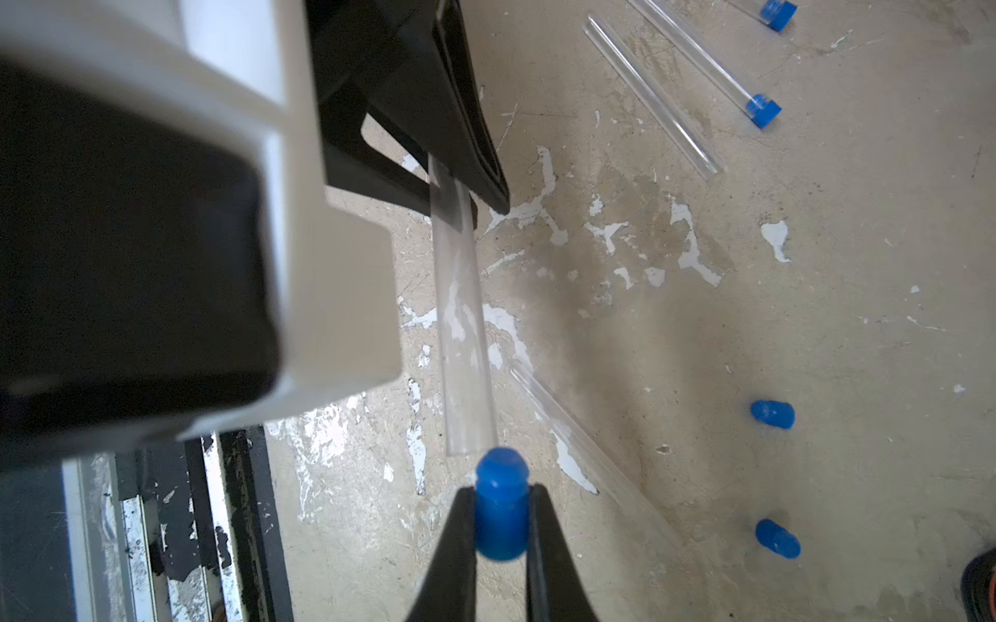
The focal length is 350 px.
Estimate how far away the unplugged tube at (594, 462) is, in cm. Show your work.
True size ~ 15.5 cm
Opposite edges: (511, 371), (677, 554)
Apparent size = sqrt((677 - 511)**2 + (554 - 371)**2) = 247 px
Depth = focal length * true size / apparent size = 350 * 15.5 / 247 = 22.0 cm
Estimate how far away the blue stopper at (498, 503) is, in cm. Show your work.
True size ~ 1.3 cm
Opposite edges: (475, 503), (528, 504)
Apparent size = sqrt((528 - 475)**2 + (504 - 503)**2) = 53 px
Depth = focal length * true size / apparent size = 350 * 1.3 / 53 = 8.6 cm
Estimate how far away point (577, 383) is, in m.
0.238
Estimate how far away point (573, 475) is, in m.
0.230
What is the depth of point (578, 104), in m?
0.264
